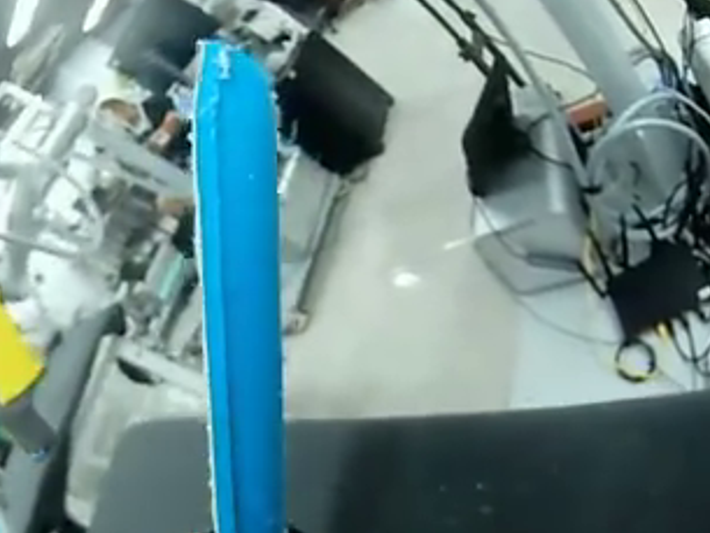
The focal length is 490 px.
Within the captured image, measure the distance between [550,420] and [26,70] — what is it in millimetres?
5800

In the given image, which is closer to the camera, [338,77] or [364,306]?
[364,306]

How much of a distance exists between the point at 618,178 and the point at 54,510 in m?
1.45

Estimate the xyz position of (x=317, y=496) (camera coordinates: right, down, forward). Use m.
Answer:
(-0.019, 0.140, 0.277)

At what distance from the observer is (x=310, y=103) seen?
200.0cm

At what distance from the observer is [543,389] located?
3.072ft

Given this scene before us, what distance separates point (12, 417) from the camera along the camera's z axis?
0.21 metres

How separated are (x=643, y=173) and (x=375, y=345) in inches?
36.88

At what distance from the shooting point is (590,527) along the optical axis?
0.16 metres

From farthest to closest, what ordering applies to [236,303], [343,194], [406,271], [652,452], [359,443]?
[343,194], [406,271], [359,443], [652,452], [236,303]

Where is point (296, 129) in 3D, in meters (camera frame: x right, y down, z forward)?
(-0.234, -0.608, 2.107)

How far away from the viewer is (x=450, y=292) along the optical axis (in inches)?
54.68

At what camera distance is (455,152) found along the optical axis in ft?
5.76

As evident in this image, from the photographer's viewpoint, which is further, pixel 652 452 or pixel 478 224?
pixel 478 224

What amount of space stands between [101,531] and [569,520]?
562mm

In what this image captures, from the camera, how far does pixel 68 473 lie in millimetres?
981

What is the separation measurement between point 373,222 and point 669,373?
1306 mm

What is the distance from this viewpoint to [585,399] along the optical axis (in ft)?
2.78

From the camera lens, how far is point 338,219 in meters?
2.12

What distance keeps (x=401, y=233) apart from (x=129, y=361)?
39.08 inches

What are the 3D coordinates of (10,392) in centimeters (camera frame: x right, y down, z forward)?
(-12.3, 4.2, 14.2)

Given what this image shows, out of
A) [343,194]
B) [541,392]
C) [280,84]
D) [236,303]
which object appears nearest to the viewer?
[236,303]

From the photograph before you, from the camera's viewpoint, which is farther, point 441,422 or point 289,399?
point 289,399
